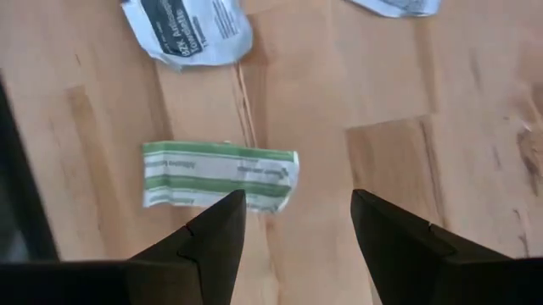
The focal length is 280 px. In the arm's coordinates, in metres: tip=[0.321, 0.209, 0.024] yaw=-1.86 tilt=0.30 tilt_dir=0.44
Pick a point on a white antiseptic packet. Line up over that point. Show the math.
White antiseptic packet: pixel (193, 32)
Going straight down, the gripper lands at: (310, 180)
Gap right in the image ≈ -0.058 m
Gap up in the image ≈ 0.072 m
Image right, in the arm's axes = (cos(yaw), sin(yaw)) = (cos(-1.86), sin(-1.86)) = (-0.285, -0.958)
Image up, in the arm's axes = (-sin(yaw), cos(yaw)) = (0.958, -0.285)
Move = gap right × image right + gap up × image up = -0.058 × (-0.285, -0.958) + 0.072 × (0.958, -0.285) = (0.086, 0.035) m
Target = tip + move = (0.321, 0.209) + (0.086, 0.035) = (0.407, 0.244) m
Distance to move = √(0.086² + 0.035²) = 0.093 m
Already lined up (within 0.02 m)? 0.093 ≥ 0.02, so no
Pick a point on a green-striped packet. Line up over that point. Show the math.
Green-striped packet: pixel (197, 170)
Going straight down, the gripper lands at: (310, 180)
Gap right in the image ≈ -0.057 m
Gap up in the image ≈ 0.004 m
Image right, in the arm's axes = (cos(yaw), sin(yaw)) = (cos(-1.86), sin(-1.86)) = (-0.285, -0.958)
Image up, in the arm's axes = (-sin(yaw), cos(yaw)) = (0.958, -0.285)
Move = gap right × image right + gap up × image up = -0.057 × (-0.285, -0.958) + 0.004 × (0.958, -0.285) = (0.020, 0.053) m
Target = tip + move = (0.321, 0.209) + (0.020, 0.053) = (0.341, 0.262) m
Distance to move = √(0.020² + 0.053²) = 0.057 m
Already lined up (within 0.02 m)? 0.057 ≥ 0.02, so no
